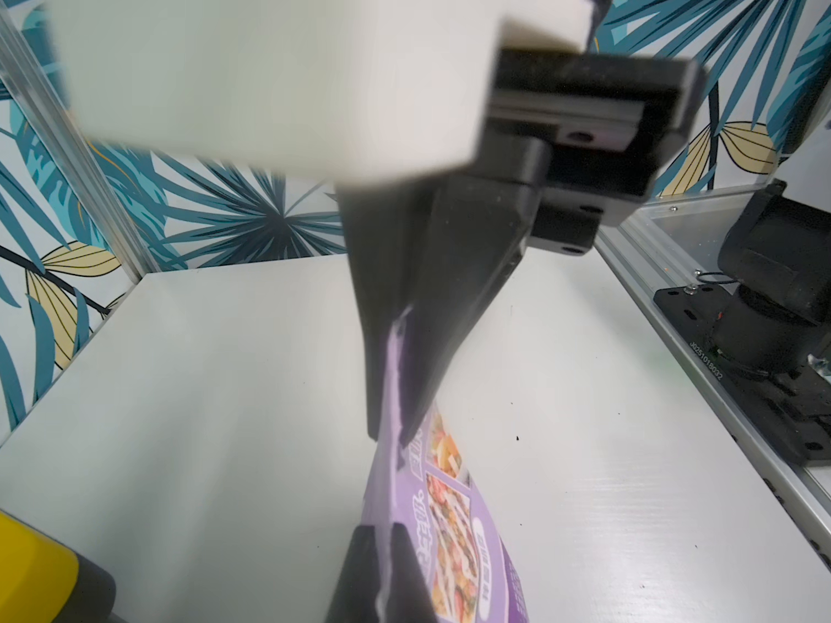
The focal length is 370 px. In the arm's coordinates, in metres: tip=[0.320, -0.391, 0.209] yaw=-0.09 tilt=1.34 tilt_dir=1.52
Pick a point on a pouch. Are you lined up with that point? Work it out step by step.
Pouch: pixel (445, 515)
Spot straight below the gripper: (378, 537)
Gap right in the picture ≈ 0.020 m
Gap up in the picture ≈ 0.023 m
Picture right, in the arm's axes = (cos(yaw), sin(yaw)) = (cos(-0.09), sin(-0.09)) = (0.996, -0.090)
Picture up, in the arm's axes = (-sin(yaw), cos(yaw)) = (0.090, 0.996)
Move = gap right * picture right + gap up * picture up = 0.020 * (0.996, -0.090) + 0.023 * (0.090, 0.996) = (0.022, 0.021) m
New position = tip + move = (0.320, -0.391) + (0.022, 0.021) = (0.342, -0.370) m
Length of the move = sqrt(0.022^2 + 0.021^2) = 0.030 m
Lined up (within 0.02 m)? 0.030 >= 0.02, so no
